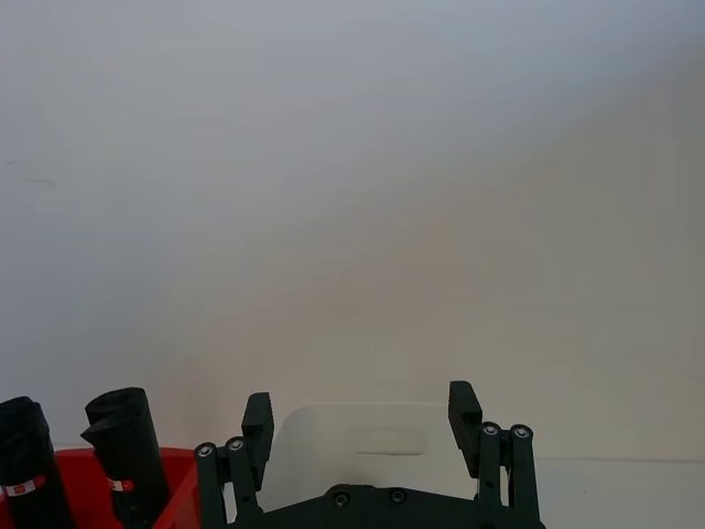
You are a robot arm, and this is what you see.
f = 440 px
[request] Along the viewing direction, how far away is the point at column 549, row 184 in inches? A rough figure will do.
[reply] 17
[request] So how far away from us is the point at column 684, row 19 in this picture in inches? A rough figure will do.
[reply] 15
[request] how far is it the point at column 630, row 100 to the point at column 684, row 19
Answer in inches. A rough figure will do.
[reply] 3
